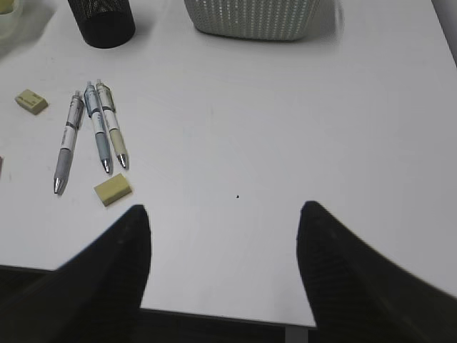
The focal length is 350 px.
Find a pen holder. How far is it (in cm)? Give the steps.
Position in the image: (103, 21)
Edge pixels: (77, 24), (134, 24)
Size in the image = 134 − 77 = 57 px
Physical size ≈ 7.2 cm
Distance from the camera = focal length × physical size / size in the image = 350 × 7.2 / 57 = 44.2 cm
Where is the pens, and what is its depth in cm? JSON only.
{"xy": [98, 130], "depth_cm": 39.2}
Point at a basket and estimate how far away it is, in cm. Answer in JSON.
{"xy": [250, 17], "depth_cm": 45.0}
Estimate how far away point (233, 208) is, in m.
0.343
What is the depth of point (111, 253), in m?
0.086
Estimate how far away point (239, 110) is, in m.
0.413
